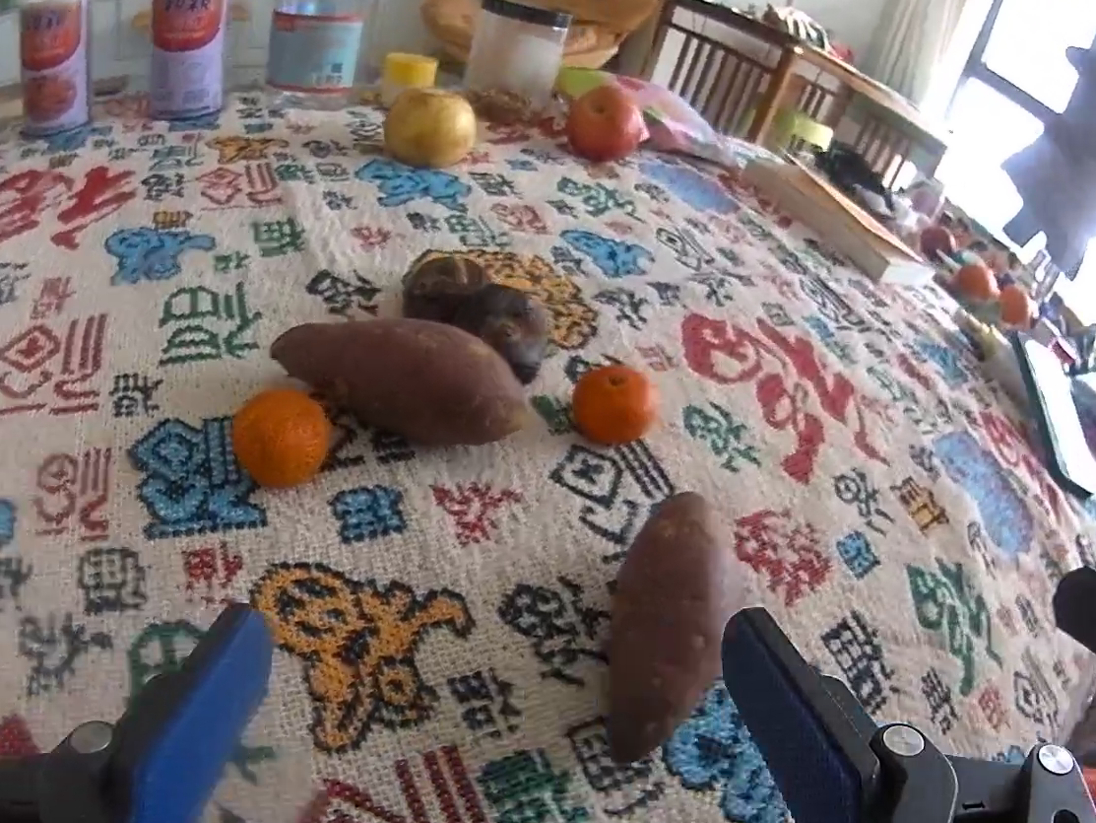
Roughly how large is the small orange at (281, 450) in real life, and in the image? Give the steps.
True size ≈ 3.1 cm
Edges: (281, 388), (281, 487)
Apparent size = 487 − 388 = 99 px
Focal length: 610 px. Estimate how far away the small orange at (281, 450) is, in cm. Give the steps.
Distance from the camera = focal length × true size ÷ apparent size = 610 × 3.1 ÷ 99 = 19.1 cm
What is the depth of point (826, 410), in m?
0.295
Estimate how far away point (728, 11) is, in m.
1.683
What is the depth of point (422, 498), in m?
0.197
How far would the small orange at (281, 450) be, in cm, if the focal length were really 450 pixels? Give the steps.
Distance from the camera = focal length × true size ÷ apparent size = 450 × 3.1 ÷ 99 = 14.1 cm
